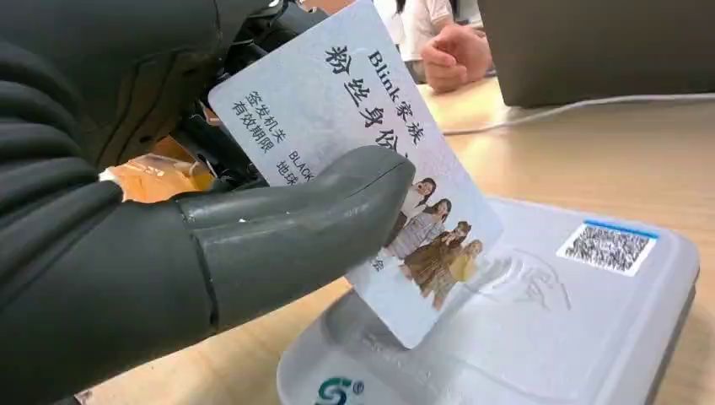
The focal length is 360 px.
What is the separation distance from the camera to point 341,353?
0.376 feet

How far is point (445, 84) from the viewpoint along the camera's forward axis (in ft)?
1.538

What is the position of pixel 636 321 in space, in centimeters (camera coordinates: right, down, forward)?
(7.0, 2.9, 9.4)

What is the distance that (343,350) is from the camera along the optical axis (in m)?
0.115

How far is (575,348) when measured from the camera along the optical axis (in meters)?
0.092

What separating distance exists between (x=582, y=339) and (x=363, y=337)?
2.44 inches

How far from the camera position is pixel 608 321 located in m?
0.096

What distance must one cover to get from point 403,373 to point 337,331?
0.095 feet

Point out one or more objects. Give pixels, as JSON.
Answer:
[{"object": "card", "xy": [337, 114]}]

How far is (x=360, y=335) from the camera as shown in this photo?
118 millimetres

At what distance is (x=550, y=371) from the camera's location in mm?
90

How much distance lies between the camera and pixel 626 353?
87mm

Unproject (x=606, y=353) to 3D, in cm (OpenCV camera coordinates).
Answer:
(5.9, 3.6, 8.9)

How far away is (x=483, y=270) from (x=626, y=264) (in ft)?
0.140
